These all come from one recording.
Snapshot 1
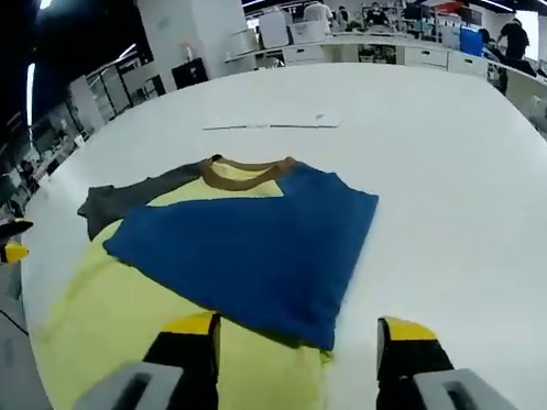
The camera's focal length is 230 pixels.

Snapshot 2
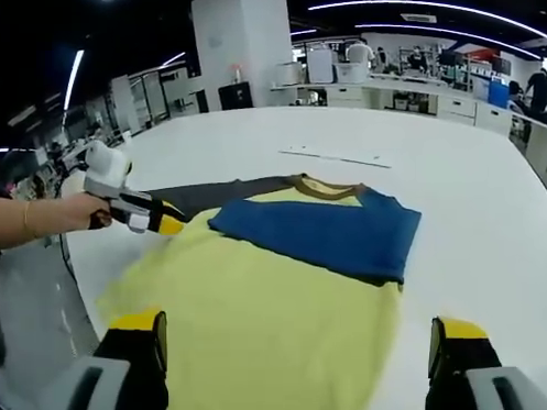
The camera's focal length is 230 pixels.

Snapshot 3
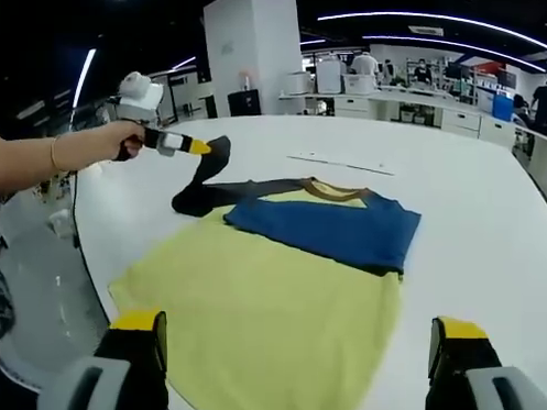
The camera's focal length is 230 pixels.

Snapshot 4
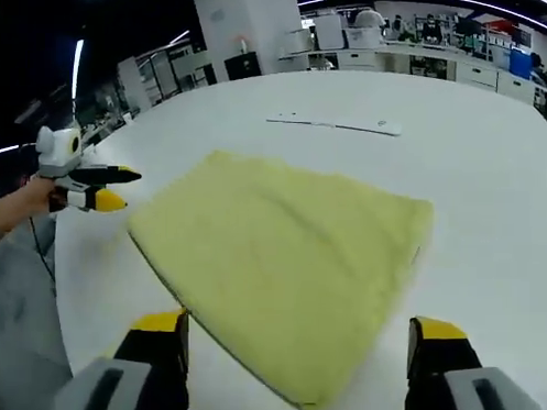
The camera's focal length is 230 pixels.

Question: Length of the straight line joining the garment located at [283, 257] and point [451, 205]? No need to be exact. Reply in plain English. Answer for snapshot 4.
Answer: The vector from the garment located at [283, 257] to point [451, 205] has a length of 188 mm.

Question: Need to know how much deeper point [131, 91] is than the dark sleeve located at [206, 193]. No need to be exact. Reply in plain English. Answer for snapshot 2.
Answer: The front-to-back separation from the dark sleeve located at [206, 193] back to point [131, 91] is 4263 mm.

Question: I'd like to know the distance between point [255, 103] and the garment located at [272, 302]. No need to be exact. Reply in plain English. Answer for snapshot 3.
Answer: Measured in 3D, the distance from point [255, 103] to the garment located at [272, 302] is 2846 mm.

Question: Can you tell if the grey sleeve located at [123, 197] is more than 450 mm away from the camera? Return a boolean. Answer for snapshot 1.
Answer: False

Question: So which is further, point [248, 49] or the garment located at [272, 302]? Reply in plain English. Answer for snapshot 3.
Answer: From the camera's viewpoint, the farther of point [248, 49] and the garment located at [272, 302] is point [248, 49].

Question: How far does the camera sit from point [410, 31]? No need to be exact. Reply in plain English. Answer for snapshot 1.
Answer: Point [410, 31] is at a depth of 3485 mm.

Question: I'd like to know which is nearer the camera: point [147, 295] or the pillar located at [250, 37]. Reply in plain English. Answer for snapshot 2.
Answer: Of point [147, 295] and the pillar located at [250, 37], the one in front from the camera's view is point [147, 295].

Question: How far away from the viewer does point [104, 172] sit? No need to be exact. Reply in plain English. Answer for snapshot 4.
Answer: The image puts point [104, 172] at a depth of 304 mm.

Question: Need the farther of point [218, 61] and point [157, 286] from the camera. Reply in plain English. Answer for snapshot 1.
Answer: Between point [218, 61] and point [157, 286], the one lying at greater depth is point [218, 61].

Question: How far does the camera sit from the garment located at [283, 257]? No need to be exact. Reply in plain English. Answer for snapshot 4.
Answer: The camera is separated from the garment located at [283, 257] by 204 mm.

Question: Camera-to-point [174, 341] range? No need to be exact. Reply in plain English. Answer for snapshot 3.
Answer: The distance between the lens and point [174, 341] is 211 mm.

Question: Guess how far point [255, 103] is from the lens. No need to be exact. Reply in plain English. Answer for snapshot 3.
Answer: The camera depth at point [255, 103] is 2718 mm.

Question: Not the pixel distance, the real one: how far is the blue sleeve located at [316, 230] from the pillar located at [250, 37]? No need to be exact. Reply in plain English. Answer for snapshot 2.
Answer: The 3D distance between the blue sleeve located at [316, 230] and the pillar located at [250, 37] comes to 2950 mm.

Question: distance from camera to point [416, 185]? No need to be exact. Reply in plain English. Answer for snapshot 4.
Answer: The camera depth at point [416, 185] is 238 mm.

